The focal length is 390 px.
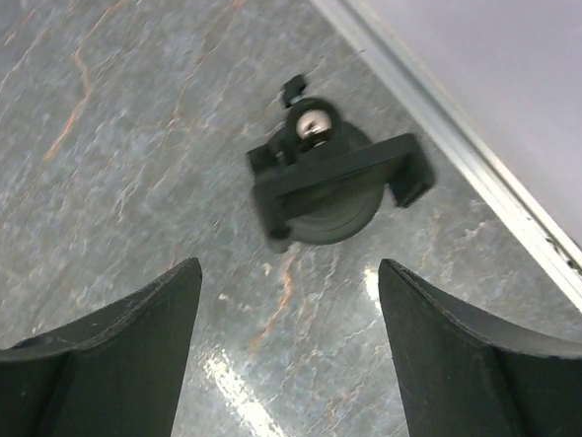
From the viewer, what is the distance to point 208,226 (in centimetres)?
35.0

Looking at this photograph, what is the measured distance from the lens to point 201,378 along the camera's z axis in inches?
13.51

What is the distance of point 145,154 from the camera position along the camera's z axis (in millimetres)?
359

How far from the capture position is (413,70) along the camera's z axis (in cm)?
33.4

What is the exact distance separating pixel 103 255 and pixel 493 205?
35.2 cm

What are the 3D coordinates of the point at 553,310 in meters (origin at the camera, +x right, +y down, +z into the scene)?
(0.218, 0.076, 0.316)

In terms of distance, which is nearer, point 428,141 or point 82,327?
point 82,327

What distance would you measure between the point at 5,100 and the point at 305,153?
0.366 meters

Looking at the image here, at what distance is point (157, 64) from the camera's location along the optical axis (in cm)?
36.3

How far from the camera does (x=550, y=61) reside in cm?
21.7

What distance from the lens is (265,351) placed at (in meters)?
0.339

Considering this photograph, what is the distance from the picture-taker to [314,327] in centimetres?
33.5

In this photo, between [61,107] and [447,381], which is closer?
[447,381]

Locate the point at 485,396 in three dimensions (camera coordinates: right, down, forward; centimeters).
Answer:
(3.4, 3.1, 6.6)

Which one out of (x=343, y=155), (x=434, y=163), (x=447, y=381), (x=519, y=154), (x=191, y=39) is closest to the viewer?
(x=447, y=381)

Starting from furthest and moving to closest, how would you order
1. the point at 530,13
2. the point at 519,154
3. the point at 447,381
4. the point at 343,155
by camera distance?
1. the point at 519,154
2. the point at 530,13
3. the point at 343,155
4. the point at 447,381

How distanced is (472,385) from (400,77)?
1.034ft

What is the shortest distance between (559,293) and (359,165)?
0.897 feet

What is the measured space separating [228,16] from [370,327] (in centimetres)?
31.1

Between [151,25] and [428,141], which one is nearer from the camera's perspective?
[428,141]

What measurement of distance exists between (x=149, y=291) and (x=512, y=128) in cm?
28.3

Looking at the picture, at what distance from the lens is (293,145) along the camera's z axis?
0.172 m

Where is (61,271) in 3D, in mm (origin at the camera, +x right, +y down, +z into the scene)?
(-216, 50, 362)
